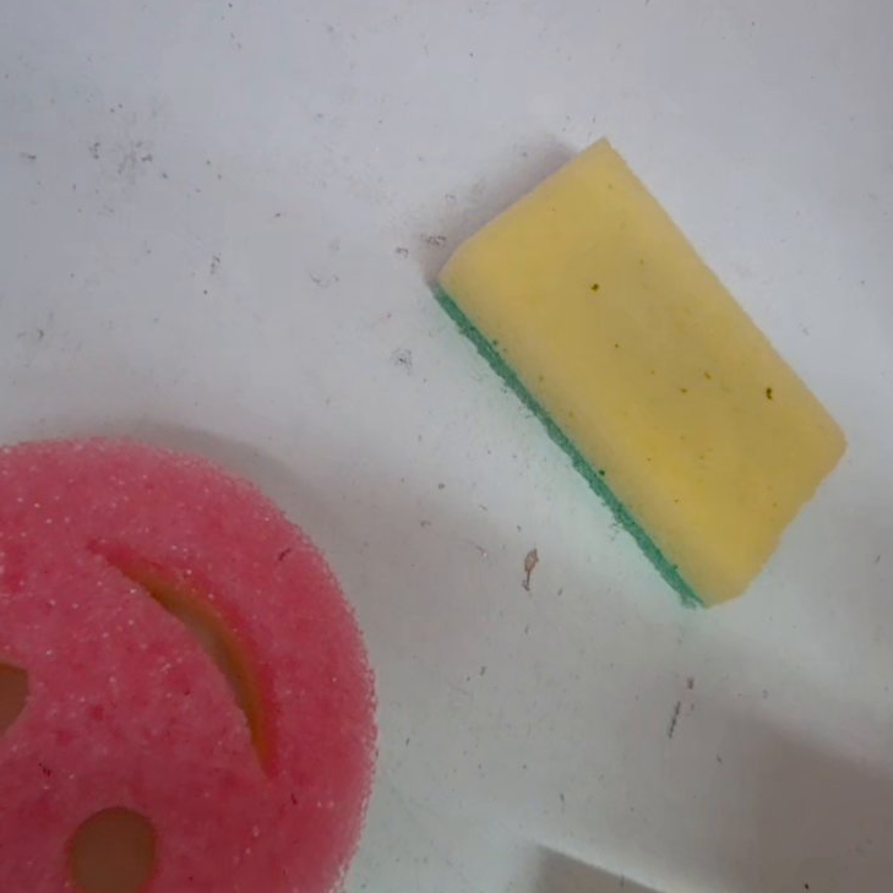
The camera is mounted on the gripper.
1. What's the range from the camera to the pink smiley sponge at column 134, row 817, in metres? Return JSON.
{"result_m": 0.142}
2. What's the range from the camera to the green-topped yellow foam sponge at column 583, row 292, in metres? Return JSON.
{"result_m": 0.226}
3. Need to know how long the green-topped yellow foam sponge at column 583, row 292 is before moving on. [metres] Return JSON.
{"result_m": 0.113}
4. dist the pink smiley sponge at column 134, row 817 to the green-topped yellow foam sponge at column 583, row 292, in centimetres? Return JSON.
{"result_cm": 16.4}
